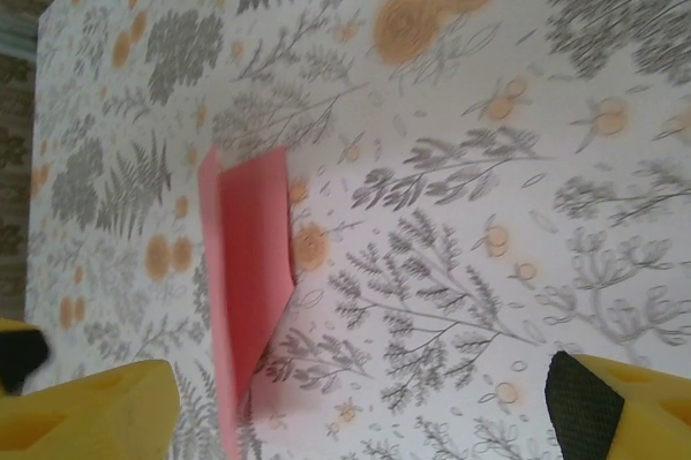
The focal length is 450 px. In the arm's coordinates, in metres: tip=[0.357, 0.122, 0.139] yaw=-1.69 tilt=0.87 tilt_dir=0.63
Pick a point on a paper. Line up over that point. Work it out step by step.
Paper: pixel (250, 276)
Going straight down, the gripper lands at: (549, 322)
Offset right in the picture ≈ -0.197 m
Offset up in the picture ≈ 0.022 m
Picture right, in the arm's axes = (cos(yaw), sin(yaw)) = (cos(-1.69), sin(-1.69)) = (-0.119, -0.993)
Picture up, in the arm's axes = (-sin(yaw), cos(yaw)) = (0.993, -0.119)
Move = offset right * picture right + offset up * picture up = -0.197 * (-0.119, -0.993) + 0.022 * (0.993, -0.119) = (0.045, 0.193) m
New position = tip + move = (0.357, 0.122) + (0.045, 0.193) = (0.402, 0.315) m
Length of the move = sqrt(0.045^2 + 0.193^2) = 0.198 m
Lined up before moving (within 0.02 m)? 0.198 >= 0.02, so no
